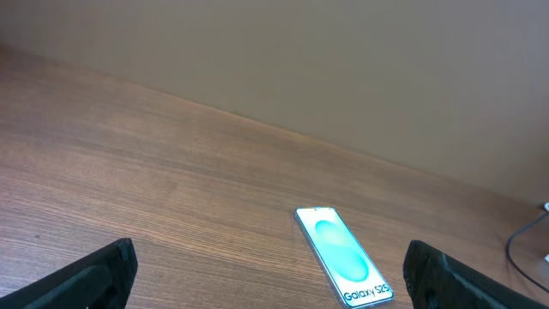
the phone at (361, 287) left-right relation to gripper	Right.
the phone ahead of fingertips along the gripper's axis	14 centimetres.
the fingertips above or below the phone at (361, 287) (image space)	Above.
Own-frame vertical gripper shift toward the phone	Down.
